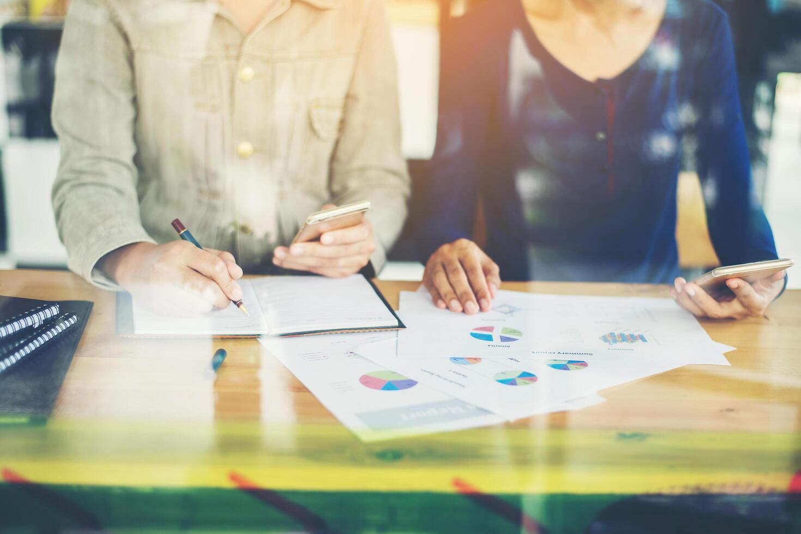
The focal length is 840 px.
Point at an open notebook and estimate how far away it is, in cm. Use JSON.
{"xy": [273, 310], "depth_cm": 104.1}
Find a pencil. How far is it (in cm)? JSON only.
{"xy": [194, 242], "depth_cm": 108.3}
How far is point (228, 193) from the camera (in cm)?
139.4
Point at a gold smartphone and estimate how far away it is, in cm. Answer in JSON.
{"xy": [741, 273], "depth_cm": 104.7}
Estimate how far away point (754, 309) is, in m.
1.083
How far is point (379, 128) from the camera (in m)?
1.408
